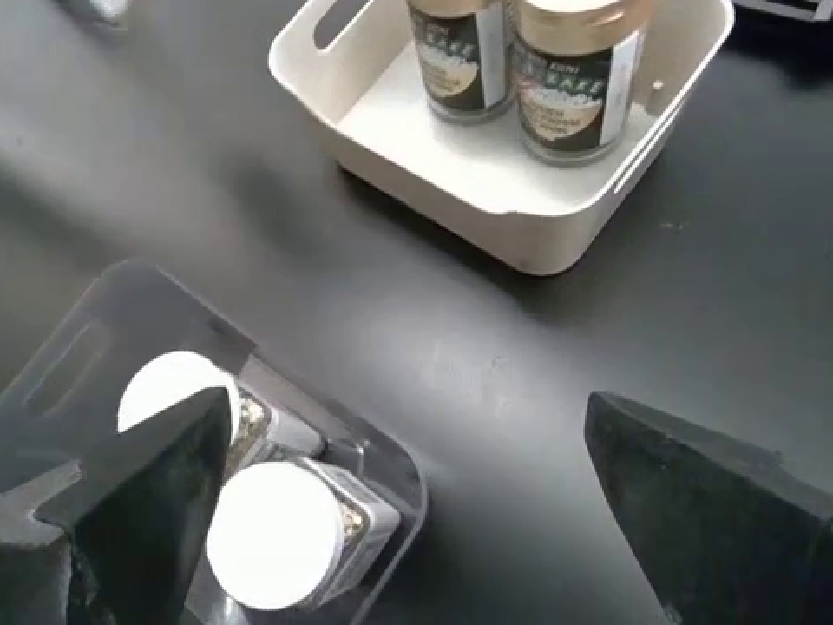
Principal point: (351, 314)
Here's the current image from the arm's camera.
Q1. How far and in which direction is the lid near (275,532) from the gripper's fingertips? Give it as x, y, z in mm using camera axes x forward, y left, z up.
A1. (72, 37, -53)

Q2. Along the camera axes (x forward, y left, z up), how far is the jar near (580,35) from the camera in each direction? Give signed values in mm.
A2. (231, -93, 116)

